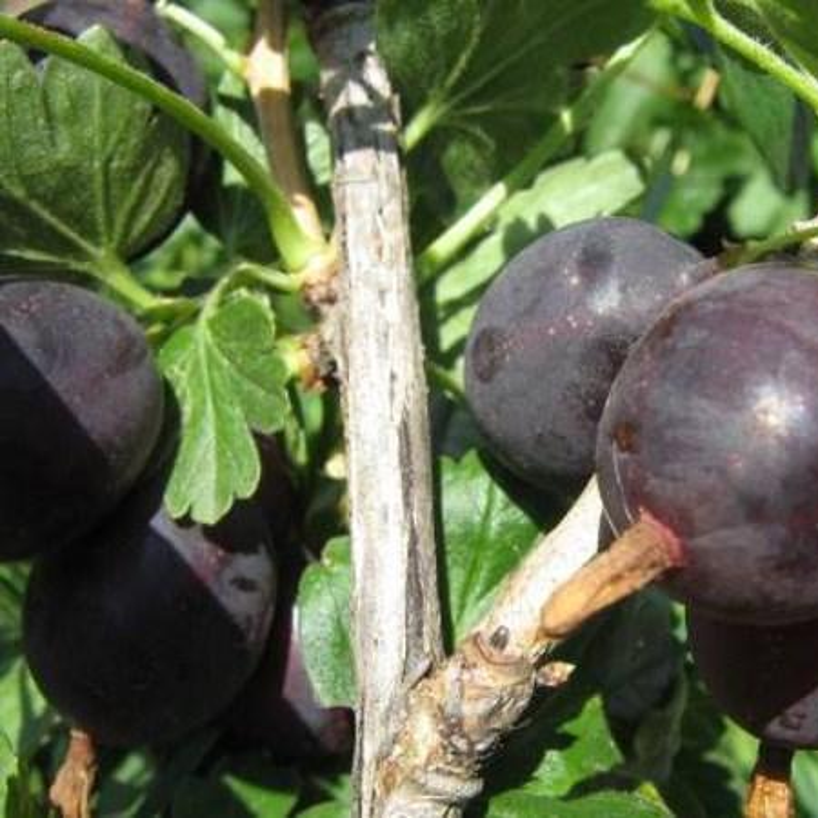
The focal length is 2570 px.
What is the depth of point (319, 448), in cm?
17.3
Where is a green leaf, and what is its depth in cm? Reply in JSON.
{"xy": [222, 404], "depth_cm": 15.3}
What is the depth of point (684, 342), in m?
0.123
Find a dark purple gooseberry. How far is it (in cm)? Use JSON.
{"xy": [778, 442], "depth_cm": 12.0}
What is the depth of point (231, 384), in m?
0.153
